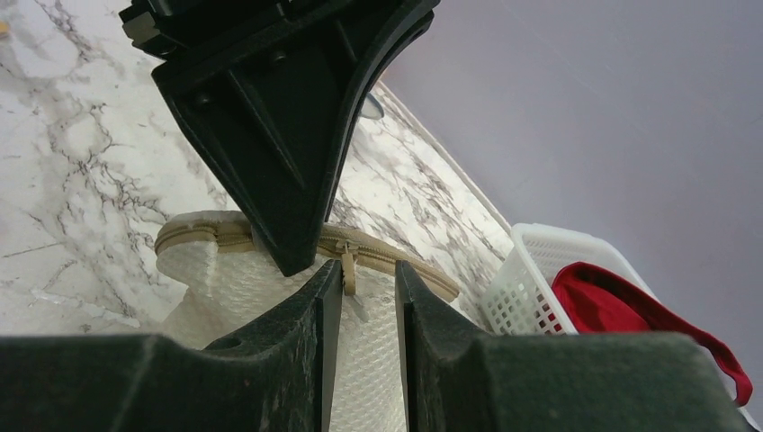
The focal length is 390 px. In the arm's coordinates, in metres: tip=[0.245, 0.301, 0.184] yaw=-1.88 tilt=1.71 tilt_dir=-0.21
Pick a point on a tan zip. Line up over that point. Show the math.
Tan zip: at (348, 245)
Going straight down, the gripper lands at: (226, 425)
Offset right in the picture ≈ -0.005 m (as if seen from straight overhead; perspective puts the point's pixel right of the landing spot)
Offset up in the picture ≈ 0.015 m
Picture right, in the arm's axes = (cos(yaw), sin(yaw)) = (cos(-1.88), sin(-1.88)) = (-0.304, -0.953)
Picture up, in the arm's axes = (-sin(yaw), cos(yaw)) = (0.953, -0.304)
Move = offset right · picture right + offset up · picture up = -0.005 · (-0.304, -0.953) + 0.015 · (0.953, -0.304) = (0.016, 0.000) m
Goal = tip + move = (0.245, 0.301) + (0.016, 0.000) = (0.261, 0.301) m
Length of the move = √(0.016² + 0.000²) = 0.016 m
Lined up already (within 0.02 m)? 0.016 < 0.02, so yes
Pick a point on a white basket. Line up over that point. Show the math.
White basket: at (520, 306)
Going straight down, the gripper lands at: (226, 425)
Offset right in the picture ≈ 0.243 m
Offset up in the picture ≈ 0.144 m
Picture right, in the arm's axes = (cos(yaw), sin(yaw)) = (cos(-1.88), sin(-1.88)) = (-0.304, -0.953)
Picture up, in the arm's axes = (-sin(yaw), cos(yaw)) = (0.953, -0.304)
Move = offset right · picture right + offset up · picture up = 0.243 · (-0.304, -0.953) + 0.144 · (0.953, -0.304) = (0.063, -0.275) m
Goal = tip + move = (0.245, 0.301) + (0.063, -0.275) = (0.308, 0.026) m
Length of the move = √(0.063² + (-0.275)²) = 0.282 m
Lined up already (within 0.02 m)? 0.282 ≥ 0.02, so no
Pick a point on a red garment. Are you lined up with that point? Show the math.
Red garment: at (607, 305)
Going straight down, the gripper lands at: (226, 425)
Offset right in the picture ≈ 0.292 m
Offset up in the picture ≈ 0.126 m
Picture right, in the arm's axes = (cos(yaw), sin(yaw)) = (cos(-1.88), sin(-1.88)) = (-0.304, -0.953)
Picture up, in the arm's axes = (-sin(yaw), cos(yaw)) = (0.953, -0.304)
Move = offset right · picture right + offset up · picture up = 0.292 · (-0.304, -0.953) + 0.126 · (0.953, -0.304) = (0.031, -0.317) m
Goal = tip + move = (0.245, 0.301) + (0.031, -0.317) = (0.276, -0.016) m
Length of the move = √(0.031² + (-0.317)²) = 0.319 m
Lined up (within 0.02 m)? 0.319 ≥ 0.02, so no
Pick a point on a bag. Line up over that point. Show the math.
Bag: at (213, 256)
Going straight down, the gripper lands at: (226, 425)
Offset right in the picture ≈ -0.051 m
Offset up in the picture ≈ 0.011 m
Picture right, in the arm's axes = (cos(yaw), sin(yaw)) = (cos(-1.88), sin(-1.88)) = (-0.304, -0.953)
Picture up, in the arm's axes = (-sin(yaw), cos(yaw)) = (0.953, -0.304)
Move = offset right · picture right + offset up · picture up = -0.051 · (-0.304, -0.953) + 0.011 · (0.953, -0.304) = (0.026, 0.045) m
Goal = tip + move = (0.245, 0.301) + (0.026, 0.045) = (0.271, 0.346) m
Length of the move = √(0.026² + 0.045²) = 0.052 m
Lined up already (within 0.02 m)? 0.052 ≥ 0.02, so no
